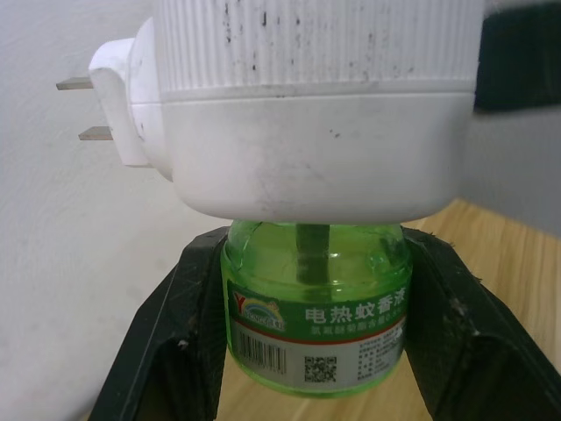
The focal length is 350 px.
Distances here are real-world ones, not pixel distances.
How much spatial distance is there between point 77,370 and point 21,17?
17.8 centimetres

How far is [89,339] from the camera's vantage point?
0.196 metres

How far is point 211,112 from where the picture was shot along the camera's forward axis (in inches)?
2.08

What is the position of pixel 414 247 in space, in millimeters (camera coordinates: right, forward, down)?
(30, 75, 8)

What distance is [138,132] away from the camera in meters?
0.064

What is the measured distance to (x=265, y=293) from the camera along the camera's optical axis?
6.5 cm

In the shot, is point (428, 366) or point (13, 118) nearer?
point (428, 366)

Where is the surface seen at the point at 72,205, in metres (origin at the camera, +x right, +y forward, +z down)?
(-0.097, 0.162, -0.003)

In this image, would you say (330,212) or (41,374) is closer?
(330,212)

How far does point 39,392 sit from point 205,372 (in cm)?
17.8

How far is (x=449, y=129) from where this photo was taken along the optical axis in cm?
5.3

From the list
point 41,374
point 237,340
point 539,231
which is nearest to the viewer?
point 237,340

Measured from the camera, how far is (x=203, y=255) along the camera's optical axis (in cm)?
7.6

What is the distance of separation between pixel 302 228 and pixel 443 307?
0.097 ft

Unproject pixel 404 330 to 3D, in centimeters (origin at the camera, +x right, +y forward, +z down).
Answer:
(2.7, 7.4, 2.6)

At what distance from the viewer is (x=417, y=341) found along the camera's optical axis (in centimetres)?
7.2

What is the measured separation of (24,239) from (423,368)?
0.535 ft

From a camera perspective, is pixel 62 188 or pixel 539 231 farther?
pixel 539 231

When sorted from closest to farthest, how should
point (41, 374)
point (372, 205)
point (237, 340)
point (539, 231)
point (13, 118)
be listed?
point (372, 205) → point (237, 340) → point (13, 118) → point (41, 374) → point (539, 231)

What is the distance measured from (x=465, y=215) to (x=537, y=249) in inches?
3.15

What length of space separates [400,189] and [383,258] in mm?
18

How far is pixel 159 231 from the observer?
0.209 meters

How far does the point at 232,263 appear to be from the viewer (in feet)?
0.232
